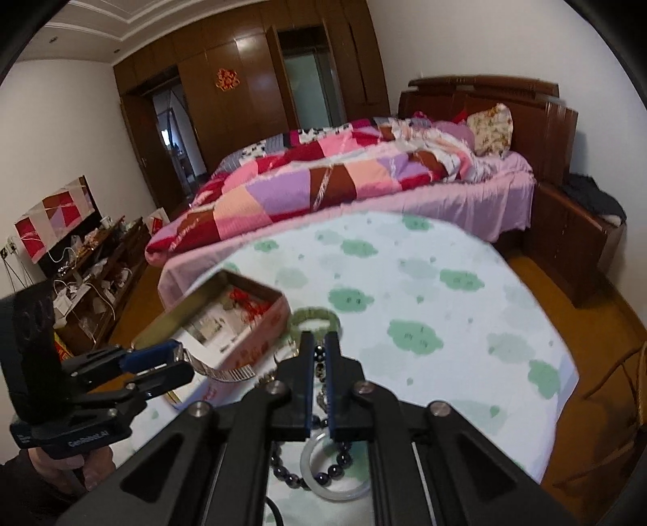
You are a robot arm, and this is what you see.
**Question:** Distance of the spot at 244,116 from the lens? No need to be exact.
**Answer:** 9 ft.

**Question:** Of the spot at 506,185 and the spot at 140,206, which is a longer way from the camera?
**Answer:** The spot at 140,206.

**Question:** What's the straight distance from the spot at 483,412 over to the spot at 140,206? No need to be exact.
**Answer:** 11 ft.

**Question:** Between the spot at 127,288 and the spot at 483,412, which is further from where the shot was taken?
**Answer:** The spot at 127,288.

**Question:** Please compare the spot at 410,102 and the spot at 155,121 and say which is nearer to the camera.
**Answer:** The spot at 410,102.

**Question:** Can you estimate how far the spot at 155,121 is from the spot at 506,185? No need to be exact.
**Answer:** 15 ft.

